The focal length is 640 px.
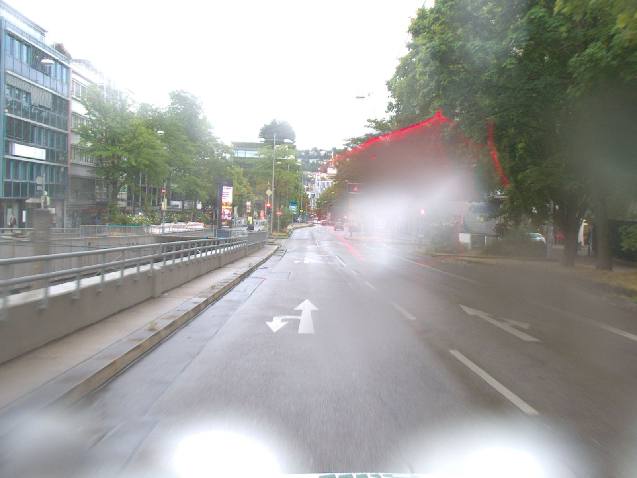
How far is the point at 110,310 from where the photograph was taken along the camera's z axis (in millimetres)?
9765

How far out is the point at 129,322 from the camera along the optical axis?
9093mm

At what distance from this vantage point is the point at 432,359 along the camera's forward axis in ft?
24.7

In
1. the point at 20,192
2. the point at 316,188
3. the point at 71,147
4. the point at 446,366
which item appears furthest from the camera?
the point at 316,188

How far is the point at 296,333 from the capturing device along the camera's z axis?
922cm

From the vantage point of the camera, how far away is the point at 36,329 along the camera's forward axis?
7.12m

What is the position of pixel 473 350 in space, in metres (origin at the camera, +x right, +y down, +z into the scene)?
(2.02, 1.39, 8.36)

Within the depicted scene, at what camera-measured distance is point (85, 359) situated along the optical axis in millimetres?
6531

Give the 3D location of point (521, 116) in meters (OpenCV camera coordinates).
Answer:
(7.84, -4.52, 24.62)

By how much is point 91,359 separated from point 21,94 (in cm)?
5246

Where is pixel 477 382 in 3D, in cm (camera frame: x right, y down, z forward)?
(164, 142, 661)

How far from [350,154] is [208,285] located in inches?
2555

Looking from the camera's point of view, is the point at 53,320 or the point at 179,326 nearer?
the point at 53,320

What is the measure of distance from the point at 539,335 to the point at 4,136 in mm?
49423

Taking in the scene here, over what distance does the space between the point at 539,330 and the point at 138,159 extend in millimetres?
56333

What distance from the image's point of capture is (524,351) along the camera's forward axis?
8254 millimetres

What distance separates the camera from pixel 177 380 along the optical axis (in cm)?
633

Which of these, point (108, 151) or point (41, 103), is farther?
point (108, 151)

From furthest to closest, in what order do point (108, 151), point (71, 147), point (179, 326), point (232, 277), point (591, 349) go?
point (71, 147)
point (108, 151)
point (232, 277)
point (179, 326)
point (591, 349)

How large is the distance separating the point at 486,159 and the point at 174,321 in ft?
126

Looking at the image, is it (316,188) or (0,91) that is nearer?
(0,91)

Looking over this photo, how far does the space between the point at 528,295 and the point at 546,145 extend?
13.7 m

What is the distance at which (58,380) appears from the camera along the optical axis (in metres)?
5.71
